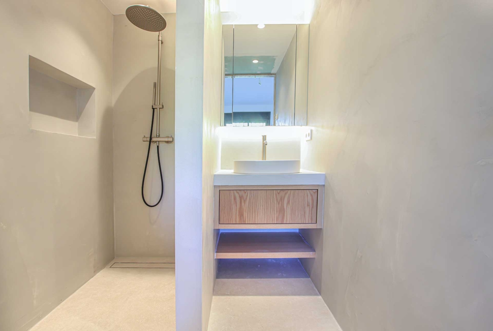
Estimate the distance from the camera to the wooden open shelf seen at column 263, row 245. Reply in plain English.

1.69 m, roughly.

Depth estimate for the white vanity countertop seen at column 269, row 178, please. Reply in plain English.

Estimated at 1.52 m.

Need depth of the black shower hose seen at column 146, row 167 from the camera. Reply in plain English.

I'd say 1.99 m.

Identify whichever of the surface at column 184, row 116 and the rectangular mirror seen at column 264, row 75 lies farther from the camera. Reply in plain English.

Looks like the rectangular mirror seen at column 264, row 75.

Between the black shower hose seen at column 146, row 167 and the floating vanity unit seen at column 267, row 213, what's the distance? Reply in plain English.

~1.14 m

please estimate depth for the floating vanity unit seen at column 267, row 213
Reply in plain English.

The depth is 1.55 m.

